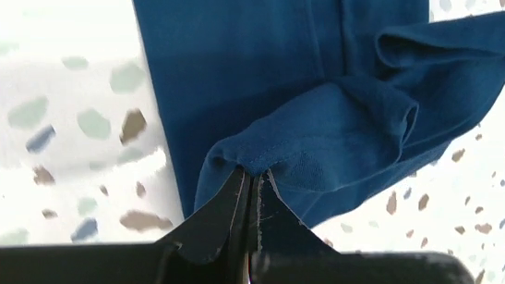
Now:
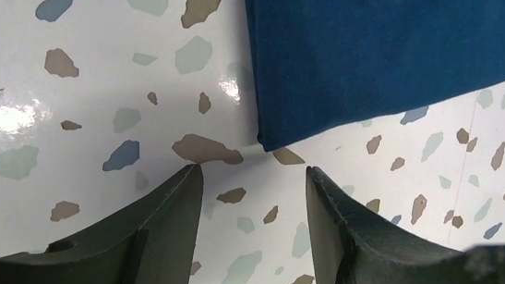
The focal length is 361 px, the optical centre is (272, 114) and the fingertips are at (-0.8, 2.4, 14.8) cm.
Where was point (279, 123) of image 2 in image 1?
[193, 202]
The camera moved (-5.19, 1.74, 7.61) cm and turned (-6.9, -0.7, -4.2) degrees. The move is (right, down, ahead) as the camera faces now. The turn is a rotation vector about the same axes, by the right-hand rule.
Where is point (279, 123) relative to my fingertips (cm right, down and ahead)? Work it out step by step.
Same point in image 1: (193, 202)
Lens distortion: small
Corrected for the turn = (193, 202) rotated by (6.9, 0.7, 4.2) degrees = (195, 151)
Shift in x = 195 - 279 = -84 px
Pixels from centre = 195 - 272 = -77 px
Depth = (focal length · move right - pixels from centre · move ahead) / shift = (361 · (-5.19) - (-77) · 7.61) / (-84) = (-1873.59 - (-585.97)) / (-84) = -1287.62 / (-84) = 15.3 cm
Right of the camera = (x - centre x) · depth / focal length = (279 - 272) · 15.3 / 361 = 0.3 cm
Down from the camera = (y - centre y) · depth / focal length = (123 - 114) · 15.3 / 361 = 0.4 cm
Offset = (right, down, depth) - fingertips = (0.3, 0.4, 15.3) - (-0.8, 2.4, 14.8) = (1.1, -2.0, 0.5) cm
Is that point where the fingertips would close? no
